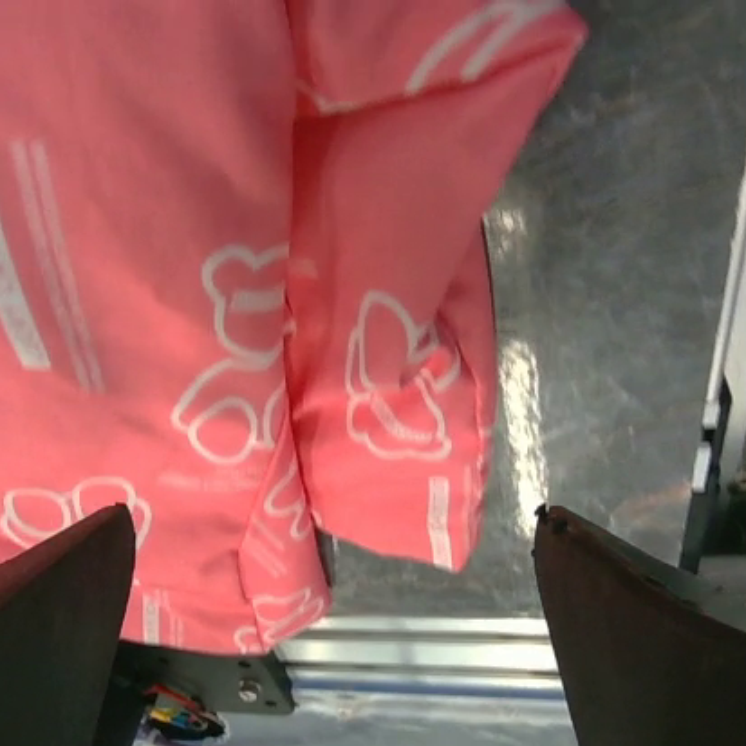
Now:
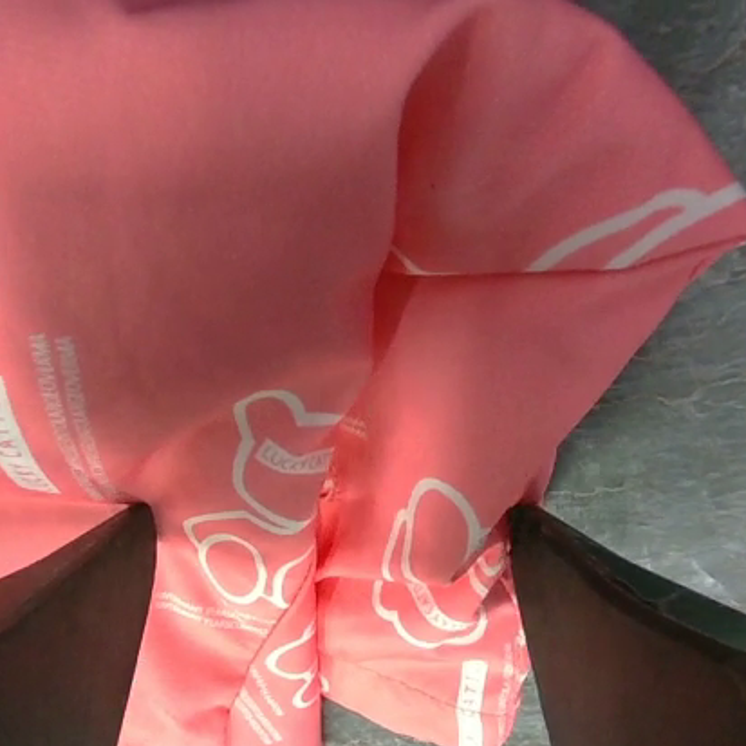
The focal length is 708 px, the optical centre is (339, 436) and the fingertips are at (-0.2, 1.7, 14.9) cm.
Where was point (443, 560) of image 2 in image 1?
[391, 363]
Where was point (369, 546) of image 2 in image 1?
[332, 371]
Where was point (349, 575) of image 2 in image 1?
[320, 404]
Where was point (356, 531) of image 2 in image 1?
[320, 363]
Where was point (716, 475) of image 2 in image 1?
[614, 296]
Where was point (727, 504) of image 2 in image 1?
[626, 322]
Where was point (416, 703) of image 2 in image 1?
[394, 524]
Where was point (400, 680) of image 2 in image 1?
[378, 506]
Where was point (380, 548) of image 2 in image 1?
[341, 370]
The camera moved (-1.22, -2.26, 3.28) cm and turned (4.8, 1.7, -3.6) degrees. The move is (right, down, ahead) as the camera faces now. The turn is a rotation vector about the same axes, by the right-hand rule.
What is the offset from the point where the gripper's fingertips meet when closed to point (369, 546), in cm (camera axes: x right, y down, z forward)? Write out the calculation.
In image 1: (332, 371)
Lens distortion: small
Corrected for the turn = (332, 371) rotated by (-4.8, -1.7, 3.6) degrees = (313, 429)
Shift in y = 429 - 546 = -117 px
Pixels from centre = 429 - 436 = -7 px
Depth = (focal length * move down - pixels from centre * move ahead) / shift = (708 * (-2.26) - (-7) * 3.28) / (-117) = (-1600.08 - (-22.96)) / (-117) = -1577.12 / (-117) = 13.5 cm
Right of the camera = (x - centre x) * depth / focal length = (369 - 339) * 13.5 / 708 = 0.6 cm
Down from the camera = (y - centre y) * depth / focal length = (546 - 436) * 13.5 / 708 = 2.1 cm
From the fingertips = (right, down, depth) - fingertips = (0.6, 2.1, 13.5) - (-0.2, 1.7, 14.9) = (0.8, 0.4, -1.4) cm
Would closing now pinch that exact spot? yes
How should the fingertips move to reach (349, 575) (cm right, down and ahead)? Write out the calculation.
In image 1: (320, 404)
Lens distortion: small
Corrected for the turn = (320, 404) rotated by (-4.8, -1.7, 3.6) degrees = (299, 462)
Shift in y = 462 - 575 = -113 px
Pixels from centre = 462 - 436 = 26 px
Depth = (focal length * move down - pixels from centre * move ahead) / shift = (708 * (-2.26) - 26 * 3.28) / (-113) = (-1600.08 - 85.28) / (-113) = -1685.36 / (-113) = 14.9 cm
Right of the camera = (x - centre x) * depth / focal length = (349 - 339) * 14.9 / 708 = 0.2 cm
Down from the camera = (y - centre y) * depth / focal length = (575 - 436) * 14.9 / 708 = 2.9 cm
From the fingertips = (right, down, depth) - fingertips = (0.2, 2.9, 14.9) - (-0.2, 1.7, 14.9) = (0.4, 1.2, 0.0) cm
Would closing now pinch that exact spot? yes
